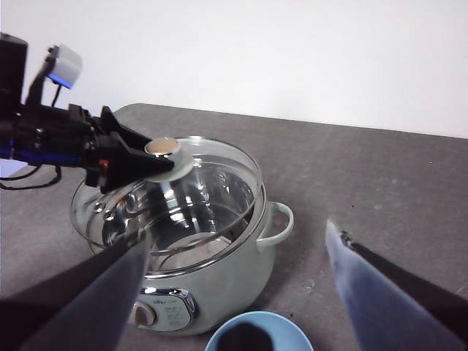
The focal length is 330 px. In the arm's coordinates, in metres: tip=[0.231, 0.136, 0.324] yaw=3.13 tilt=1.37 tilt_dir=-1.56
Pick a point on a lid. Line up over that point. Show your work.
Lid: pixel (192, 205)
Going straight down, the gripper lands: below the image
Gap right in the image ≈ -0.093 m
Gap up in the image ≈ 0.311 m
Image right, in the arm's axes = (cos(yaw), sin(yaw)) = (cos(3.13), sin(3.13)) = (-1.000, 0.012)
Image up, in the arm's axes = (-sin(yaw), cos(yaw)) = (-0.012, -1.000)
Move = gap right * image right + gap up * image up = -0.093 * (-1.000, 0.012) + 0.311 * (-0.012, -1.000) = (0.089, -0.312) m
Target = tip + move = (0.231, 0.136) + (0.089, -0.312) = (0.320, -0.176) m
Distance to move = sqrt(0.089^2 + (-0.312)^2) = 0.324 m
Already lined up (within 0.02 m)? 0.324 >= 0.02, so no
